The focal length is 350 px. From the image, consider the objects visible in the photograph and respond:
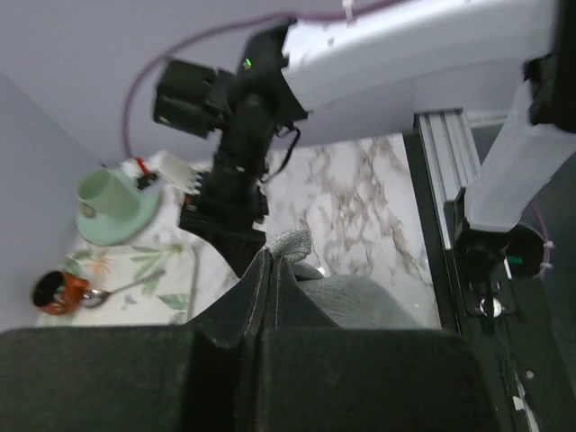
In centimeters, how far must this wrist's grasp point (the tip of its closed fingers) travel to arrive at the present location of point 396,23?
19.2

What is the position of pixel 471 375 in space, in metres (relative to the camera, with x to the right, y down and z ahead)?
(0.016, 0.014, 0.031)

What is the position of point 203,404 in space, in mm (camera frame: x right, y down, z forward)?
(-11, 23, 44)

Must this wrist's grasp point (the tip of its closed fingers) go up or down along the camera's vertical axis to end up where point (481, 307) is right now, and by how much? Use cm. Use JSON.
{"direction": "down", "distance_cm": 11.2}

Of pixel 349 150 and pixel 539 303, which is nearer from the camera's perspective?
pixel 539 303

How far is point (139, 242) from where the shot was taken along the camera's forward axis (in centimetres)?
72.6

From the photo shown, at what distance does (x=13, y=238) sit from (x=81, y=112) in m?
0.281

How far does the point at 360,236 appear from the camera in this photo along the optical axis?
0.630 metres

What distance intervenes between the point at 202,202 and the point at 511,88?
614 mm

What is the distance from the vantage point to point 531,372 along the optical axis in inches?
18.88

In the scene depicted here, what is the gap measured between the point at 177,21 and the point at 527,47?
1.663 feet

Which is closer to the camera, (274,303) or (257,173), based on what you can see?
(274,303)

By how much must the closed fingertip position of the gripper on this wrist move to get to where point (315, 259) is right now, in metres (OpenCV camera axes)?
(0.051, 0.051, 0.478)

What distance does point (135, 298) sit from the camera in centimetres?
66.0

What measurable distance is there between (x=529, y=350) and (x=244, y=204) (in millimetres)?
448

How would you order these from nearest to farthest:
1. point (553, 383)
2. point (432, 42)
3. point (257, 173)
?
point (432, 42), point (257, 173), point (553, 383)

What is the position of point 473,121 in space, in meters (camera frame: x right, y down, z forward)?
(0.361, -0.195, 0.688)

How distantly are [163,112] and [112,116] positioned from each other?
469mm

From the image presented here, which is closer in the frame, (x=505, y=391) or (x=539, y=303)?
(x=505, y=391)

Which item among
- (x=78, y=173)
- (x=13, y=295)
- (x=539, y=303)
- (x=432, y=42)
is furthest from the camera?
(x=78, y=173)

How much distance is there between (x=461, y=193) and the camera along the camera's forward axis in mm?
478

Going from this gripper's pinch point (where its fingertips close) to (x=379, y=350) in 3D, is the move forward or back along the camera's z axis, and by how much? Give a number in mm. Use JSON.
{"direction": "back", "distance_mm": 117}

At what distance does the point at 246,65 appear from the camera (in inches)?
12.01

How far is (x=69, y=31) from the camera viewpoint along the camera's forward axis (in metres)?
0.566

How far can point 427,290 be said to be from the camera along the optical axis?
562 millimetres

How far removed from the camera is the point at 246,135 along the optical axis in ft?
1.105

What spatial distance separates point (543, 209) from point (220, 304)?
2.164 ft
